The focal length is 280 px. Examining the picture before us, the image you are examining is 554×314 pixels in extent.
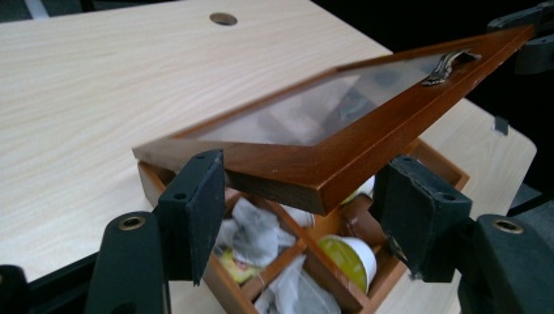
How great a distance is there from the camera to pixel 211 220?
3.31 inches

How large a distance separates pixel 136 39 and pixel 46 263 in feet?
1.057

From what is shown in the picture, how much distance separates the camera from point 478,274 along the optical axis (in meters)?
0.062

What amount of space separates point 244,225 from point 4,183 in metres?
0.210

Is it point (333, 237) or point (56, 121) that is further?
point (56, 121)

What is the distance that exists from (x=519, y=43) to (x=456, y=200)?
0.205 meters

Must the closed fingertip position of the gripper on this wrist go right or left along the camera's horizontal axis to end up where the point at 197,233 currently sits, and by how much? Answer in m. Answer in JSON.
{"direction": "left", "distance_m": 0.030}

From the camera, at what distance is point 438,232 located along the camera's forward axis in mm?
68

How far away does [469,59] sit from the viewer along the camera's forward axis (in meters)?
0.179

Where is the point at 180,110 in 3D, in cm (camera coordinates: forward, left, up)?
(33.8, 11.5, 5.6)

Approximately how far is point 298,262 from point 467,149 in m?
0.342

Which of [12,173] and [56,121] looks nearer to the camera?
[12,173]

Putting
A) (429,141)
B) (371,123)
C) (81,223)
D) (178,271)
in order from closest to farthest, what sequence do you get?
1. (178,271)
2. (371,123)
3. (81,223)
4. (429,141)

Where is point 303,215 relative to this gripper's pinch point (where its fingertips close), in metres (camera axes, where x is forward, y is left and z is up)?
(0.112, -0.012, -0.038)

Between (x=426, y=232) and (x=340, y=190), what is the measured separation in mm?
23

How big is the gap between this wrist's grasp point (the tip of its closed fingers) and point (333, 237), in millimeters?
123

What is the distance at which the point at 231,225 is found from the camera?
0.701 feet

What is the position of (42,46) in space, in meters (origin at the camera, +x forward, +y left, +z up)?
(0.358, 0.299, 0.141)

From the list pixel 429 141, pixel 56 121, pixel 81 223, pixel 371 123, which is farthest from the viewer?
pixel 429 141

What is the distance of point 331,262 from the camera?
7.90 inches

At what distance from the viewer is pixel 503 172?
1.296 ft

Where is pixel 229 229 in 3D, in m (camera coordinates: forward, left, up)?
(0.213, 0.036, -0.054)

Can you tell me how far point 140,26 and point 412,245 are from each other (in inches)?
19.30

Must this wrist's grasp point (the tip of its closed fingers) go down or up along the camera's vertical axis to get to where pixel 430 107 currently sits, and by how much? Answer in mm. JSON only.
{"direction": "up", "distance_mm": 27}

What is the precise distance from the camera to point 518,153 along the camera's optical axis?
0.430 m

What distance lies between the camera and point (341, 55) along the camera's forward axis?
1.686 ft

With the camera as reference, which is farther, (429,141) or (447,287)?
(429,141)
